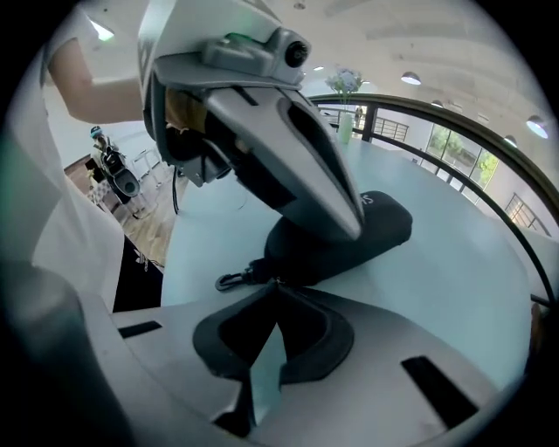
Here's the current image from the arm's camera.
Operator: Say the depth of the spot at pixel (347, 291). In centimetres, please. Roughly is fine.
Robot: Its depth is about 11 cm.
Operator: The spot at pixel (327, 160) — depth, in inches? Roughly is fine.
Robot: Its depth is about 4 in.
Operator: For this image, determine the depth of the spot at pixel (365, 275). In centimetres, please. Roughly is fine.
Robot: Depth: 12 cm.
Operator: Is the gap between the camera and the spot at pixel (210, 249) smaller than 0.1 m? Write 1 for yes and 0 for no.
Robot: 0
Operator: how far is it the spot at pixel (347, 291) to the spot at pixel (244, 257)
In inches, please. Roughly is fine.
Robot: roughly 5 in
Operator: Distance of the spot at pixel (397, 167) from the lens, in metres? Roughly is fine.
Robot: Close to 0.33 m.
